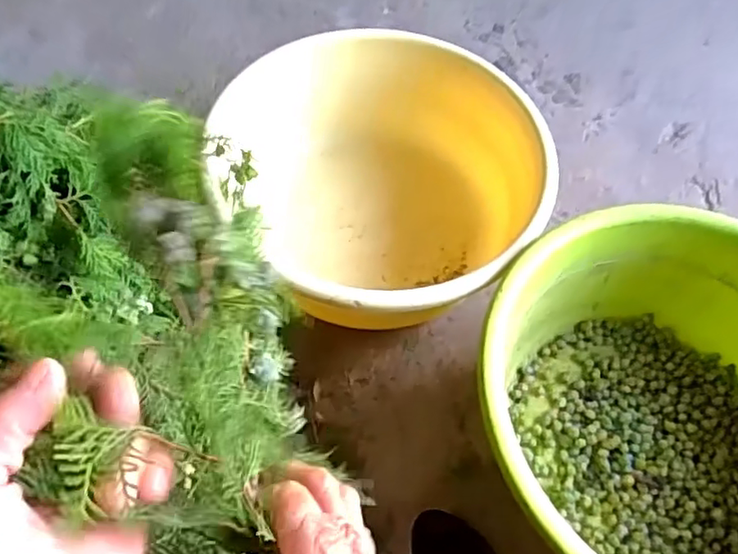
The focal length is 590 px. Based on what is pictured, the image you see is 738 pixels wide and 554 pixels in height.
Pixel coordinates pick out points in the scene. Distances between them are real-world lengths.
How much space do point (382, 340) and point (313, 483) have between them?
1.719 feet

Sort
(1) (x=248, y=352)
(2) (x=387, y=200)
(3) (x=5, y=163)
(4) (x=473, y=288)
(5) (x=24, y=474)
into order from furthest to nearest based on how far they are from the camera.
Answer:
(2) (x=387, y=200) → (4) (x=473, y=288) → (3) (x=5, y=163) → (1) (x=248, y=352) → (5) (x=24, y=474)

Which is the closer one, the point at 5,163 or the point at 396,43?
the point at 5,163

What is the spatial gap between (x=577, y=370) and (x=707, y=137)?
1.728 feet

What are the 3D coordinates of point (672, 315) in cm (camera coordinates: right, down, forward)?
(41.0, 5.2, 80.1)

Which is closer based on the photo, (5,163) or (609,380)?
(5,163)

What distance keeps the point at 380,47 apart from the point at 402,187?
0.656ft

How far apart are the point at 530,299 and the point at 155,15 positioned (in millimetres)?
862

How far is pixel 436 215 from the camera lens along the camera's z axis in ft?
2.928

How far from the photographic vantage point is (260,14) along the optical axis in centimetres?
111.2

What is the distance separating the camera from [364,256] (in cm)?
87.3

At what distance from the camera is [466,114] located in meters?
0.846

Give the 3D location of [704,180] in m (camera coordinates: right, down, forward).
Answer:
(0.551, -0.158, 0.977)

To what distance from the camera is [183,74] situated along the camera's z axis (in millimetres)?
1043

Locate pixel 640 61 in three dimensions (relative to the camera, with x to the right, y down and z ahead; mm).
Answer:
(510, -404, 1114)

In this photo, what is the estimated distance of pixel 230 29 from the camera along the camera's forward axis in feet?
3.582

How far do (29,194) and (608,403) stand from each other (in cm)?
69.0

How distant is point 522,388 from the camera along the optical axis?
2.539ft

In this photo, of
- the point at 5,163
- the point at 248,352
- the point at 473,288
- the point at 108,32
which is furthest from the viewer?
the point at 108,32

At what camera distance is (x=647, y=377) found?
0.784 metres

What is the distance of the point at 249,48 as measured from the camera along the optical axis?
108.0cm

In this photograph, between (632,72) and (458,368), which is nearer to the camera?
(458,368)

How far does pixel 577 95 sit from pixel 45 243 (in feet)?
2.965
